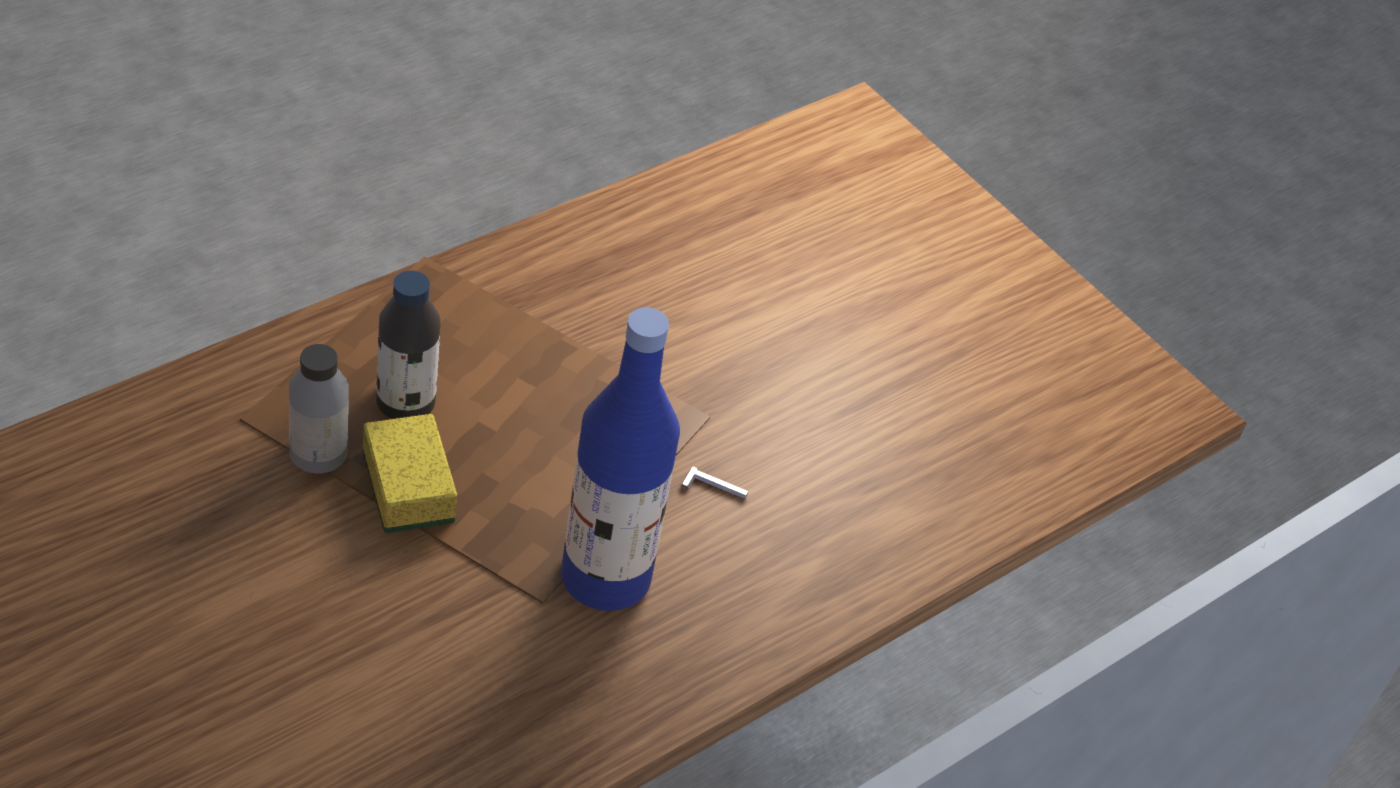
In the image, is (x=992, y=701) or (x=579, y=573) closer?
(x=579, y=573)

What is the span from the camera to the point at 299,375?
1.74 meters

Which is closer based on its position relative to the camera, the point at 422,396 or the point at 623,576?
the point at 623,576

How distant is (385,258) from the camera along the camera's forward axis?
2944mm

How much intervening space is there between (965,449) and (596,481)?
0.43 meters

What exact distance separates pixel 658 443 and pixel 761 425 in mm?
312

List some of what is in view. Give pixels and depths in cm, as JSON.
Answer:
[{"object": "bottle", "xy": [408, 349], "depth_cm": 178.1}]

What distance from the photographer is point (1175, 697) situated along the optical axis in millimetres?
1548

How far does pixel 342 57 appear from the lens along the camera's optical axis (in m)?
3.22

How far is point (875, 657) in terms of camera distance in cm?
259.4

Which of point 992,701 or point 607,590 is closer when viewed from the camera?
point 607,590

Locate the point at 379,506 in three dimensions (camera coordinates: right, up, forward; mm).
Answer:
(-267, -94, 1767)

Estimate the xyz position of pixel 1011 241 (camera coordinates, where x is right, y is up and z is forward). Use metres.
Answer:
(0.311, 0.152, 2.119)

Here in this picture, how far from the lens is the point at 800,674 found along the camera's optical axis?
172.6 cm

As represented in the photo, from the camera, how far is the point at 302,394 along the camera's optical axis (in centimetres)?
173.4

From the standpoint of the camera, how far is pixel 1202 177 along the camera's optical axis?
330.6cm

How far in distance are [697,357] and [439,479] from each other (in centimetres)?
30.5

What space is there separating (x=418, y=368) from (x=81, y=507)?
0.979 ft
